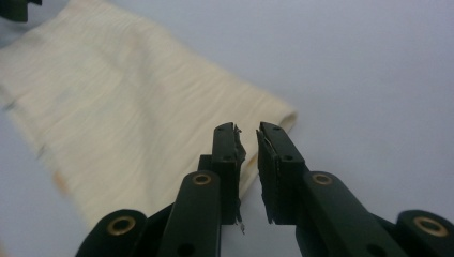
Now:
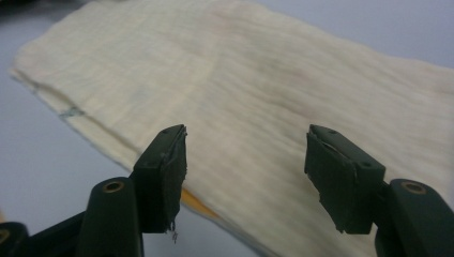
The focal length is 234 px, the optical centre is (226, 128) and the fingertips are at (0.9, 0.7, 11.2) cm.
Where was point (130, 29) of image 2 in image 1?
[72, 42]
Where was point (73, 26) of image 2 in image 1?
[30, 39]
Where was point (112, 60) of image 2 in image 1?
[55, 69]
